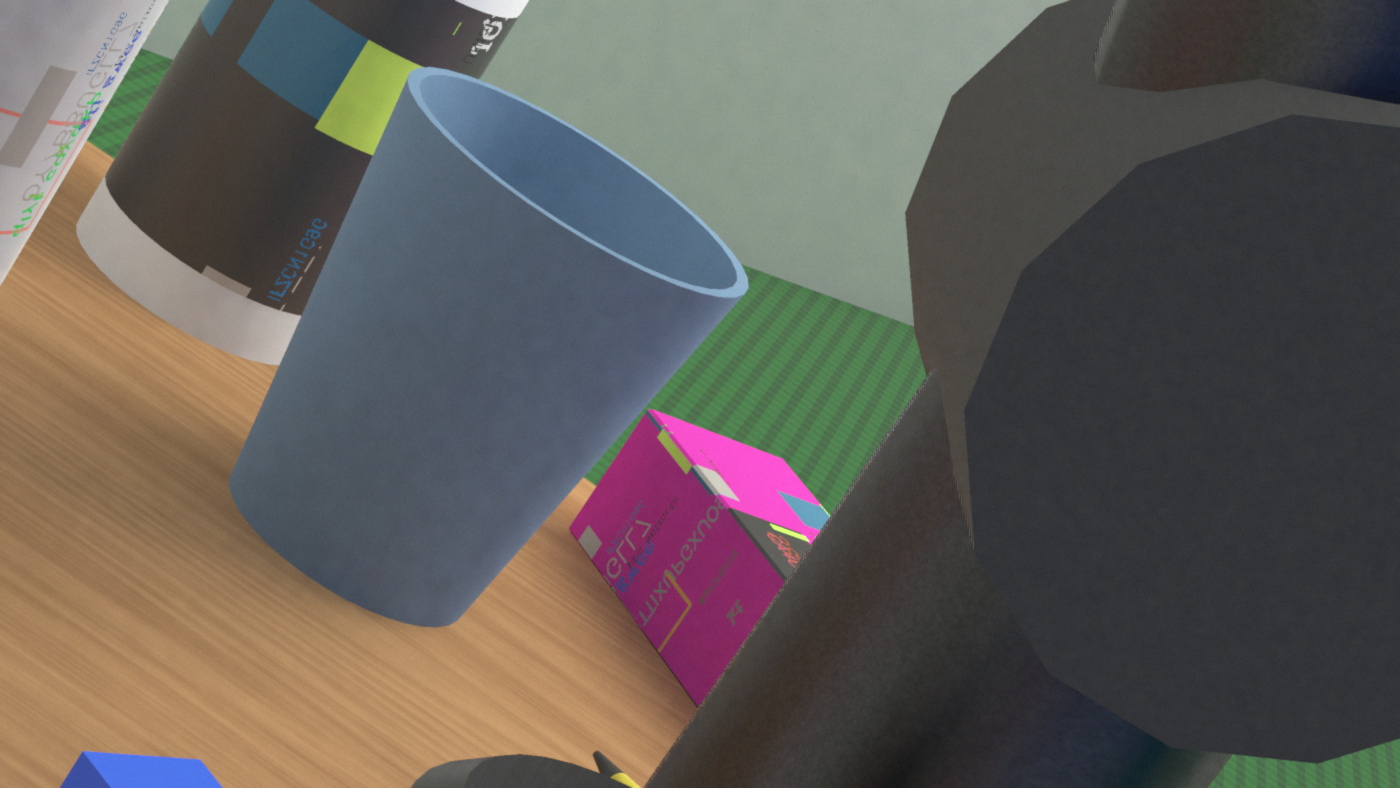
Operator: Quick check: how far is the cup near <471, 348> from pixel <639, 261>? Tell me briefly.
Robot: Approximately 7.6 cm.
Operator: What distance separates the cup near <471, 348> from the camera? Tell me briefly.
Robot: Roughly 67.2 cm.
Operator: how far between pixel <327, 747> and pixel <935, 65>
Tell me briefly.
Robot: Best guess: 364.6 cm.
Operator: Figure out whether pixel <1290, 774> or pixel <366, 365> is nearer the camera. Tell me briefly.
Robot: That's pixel <366, 365>.
Operator: Is the distance from the camera to pixel <639, 261> smaller than the distance from the camera to pixel <935, 65>? Write 1 for yes and 0 for no.
Robot: 1
Operator: closer to camera: pixel <327, 747> or pixel <910, 389>? Tell me briefly.
Robot: Pixel <327, 747> is closer.
Operator: I'm wondering how far pixel <366, 365> is from pixel <673, 221>. Tell me briefly.
Robot: It's about 9.0 cm.
Operator: Range to pixel <673, 221>? Tell me briefly.
Robot: The camera is 73.6 cm from pixel <673, 221>.
